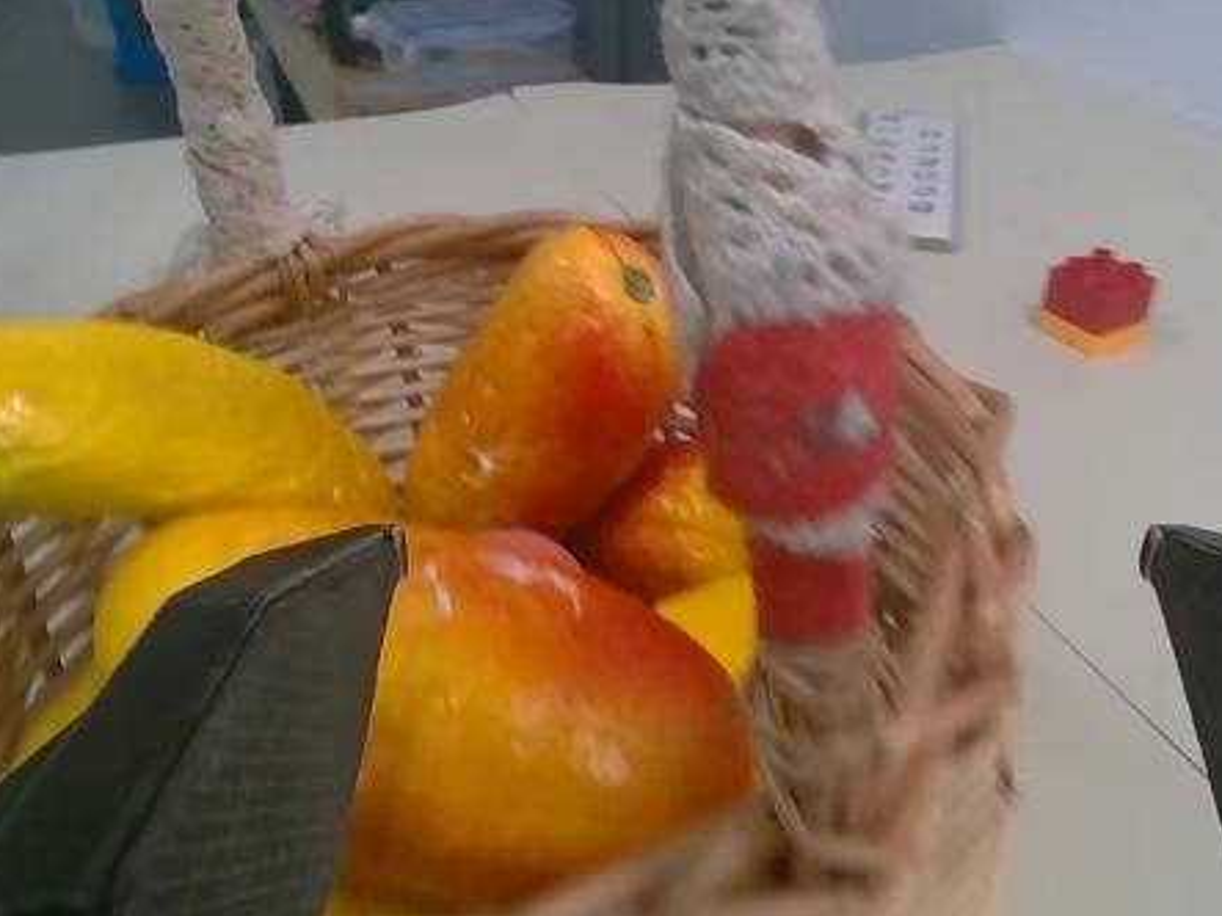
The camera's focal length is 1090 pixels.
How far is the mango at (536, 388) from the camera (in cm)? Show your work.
Actual size ≈ 4.3 cm
Edges: (470, 345), (641, 457)
Size in the image = √((641 − 470)² + (457 − 345)²) = 204 px
Distance = focal length × actual size / size in the image = 1090 × 4.3 / 204 = 23.0 cm
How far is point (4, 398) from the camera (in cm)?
17.4
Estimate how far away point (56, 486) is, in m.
0.179
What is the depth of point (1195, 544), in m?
0.095
